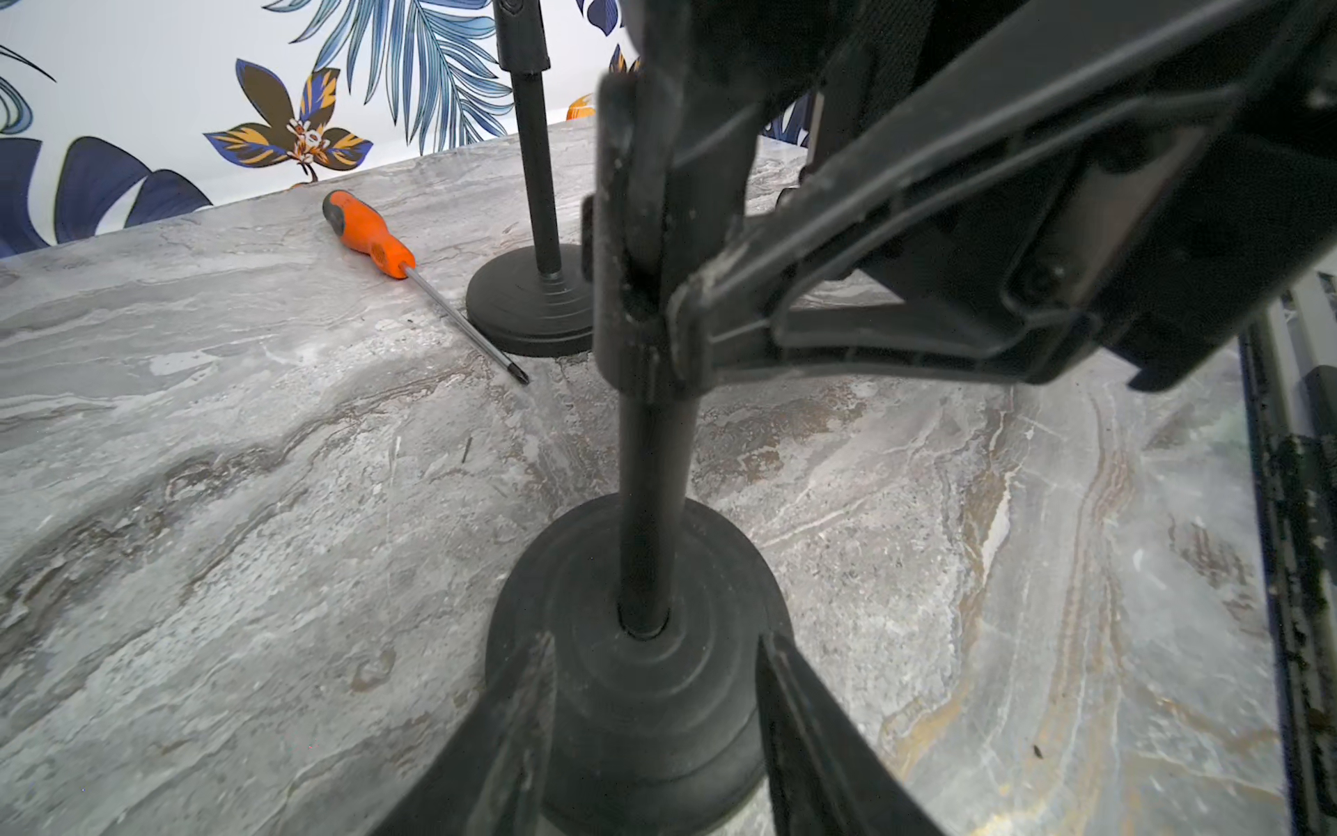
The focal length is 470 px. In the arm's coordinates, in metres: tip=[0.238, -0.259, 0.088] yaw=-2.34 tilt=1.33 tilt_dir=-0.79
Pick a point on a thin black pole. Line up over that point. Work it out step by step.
Thin black pole: at (647, 508)
Spot straight below the gripper: (649, 755)
Offset right in the image ≈ -0.003 m
Offset up in the image ≈ 0.026 m
Image right, in the arm's axes = (cos(yaw), sin(yaw)) = (cos(-2.34), sin(-2.34)) = (-0.696, -0.718)
Image up, in the arm's axes = (-sin(yaw), cos(yaw)) = (0.718, -0.696)
Move = offset right × image right + offset up × image up = -0.003 × (-0.696, -0.718) + 0.026 × (0.718, -0.696) = (0.021, -0.016) m
New position = tip + move = (0.238, -0.259) + (0.021, -0.016) = (0.259, -0.275) m
Distance to move = √(0.021² + (-0.016)²) = 0.026 m
Lined up already (within 0.02 m)? 0.026 ≥ 0.02, so no
